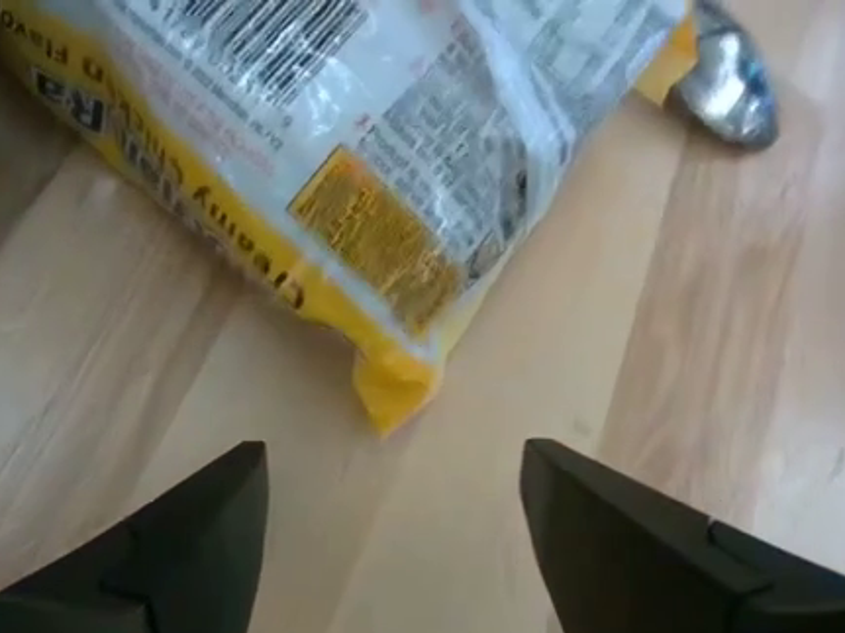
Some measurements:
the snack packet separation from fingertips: 5.7 cm
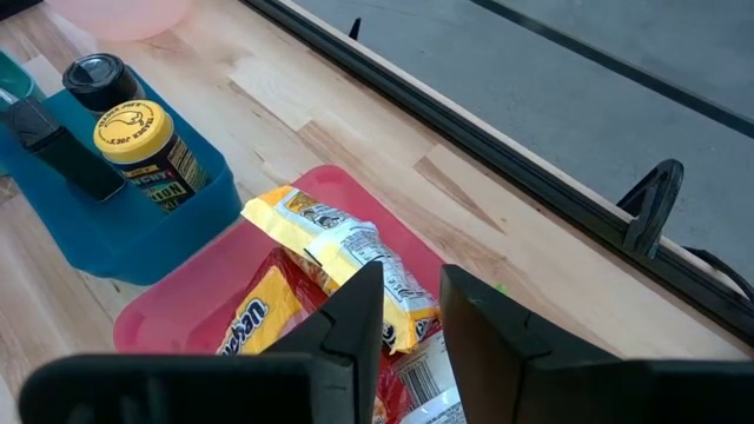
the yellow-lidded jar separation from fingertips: 23.0 cm
